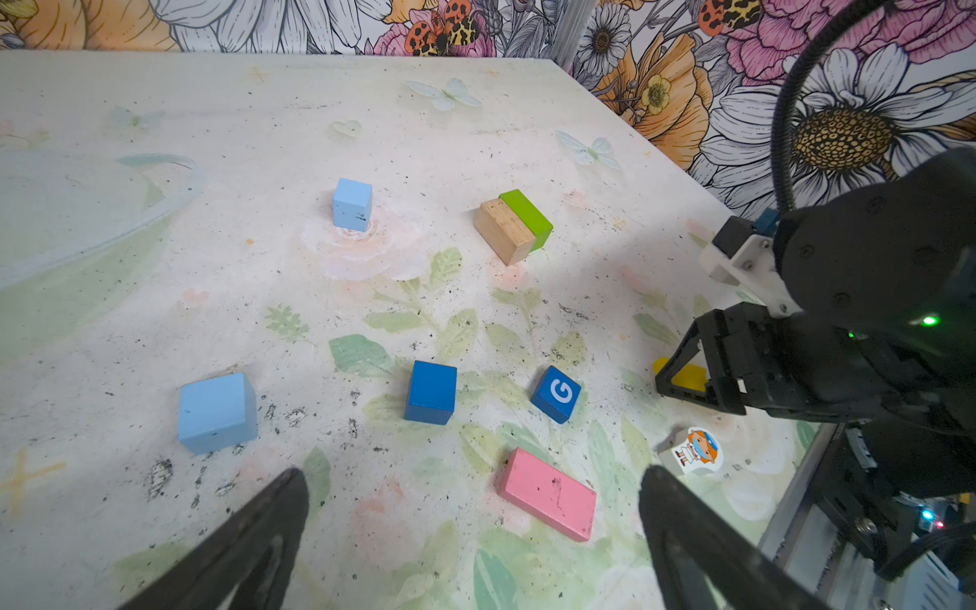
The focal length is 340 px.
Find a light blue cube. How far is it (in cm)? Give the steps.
Position in the image: (218, 405)
Edge pixels: (208, 379), (223, 447)
Span in pixels = √((223 − 208)² + (447 − 379)²) = 70 px
True span ≈ 3.7 cm
Distance from the camera = focal length × true span / span in pixels = 340 × 3.7 / 70 = 18.0 cm
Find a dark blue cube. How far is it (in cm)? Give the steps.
Position in the image: (432, 377)
Edge pixels: (409, 389), (454, 397)
Span in pixels = √((454 − 409)² + (397 − 389)²) = 46 px
True span ≈ 3.0 cm
Distance from the camera = focal length × true span / span in pixels = 340 × 3.0 / 46 = 22.2 cm
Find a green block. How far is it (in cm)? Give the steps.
Position in the image: (537, 223)
Edge pixels: (513, 191), (545, 242)
Span in pixels = √((545 − 513)² + (242 − 191)²) = 60 px
True span ≈ 6.5 cm
Distance from the camera = focal length × true span / span in pixels = 340 × 6.5 / 60 = 36.8 cm
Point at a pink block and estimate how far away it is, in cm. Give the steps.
Position in the image: (537, 488)
Edge pixels: (506, 469), (592, 520)
Span in pixels = √((592 − 506)² + (520 − 469)²) = 100 px
True span ≈ 6.4 cm
Distance from the camera = focal length × true span / span in pixels = 340 × 6.4 / 100 = 21.8 cm
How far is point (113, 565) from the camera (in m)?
0.17
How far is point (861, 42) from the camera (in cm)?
45.6
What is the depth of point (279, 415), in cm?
22.2
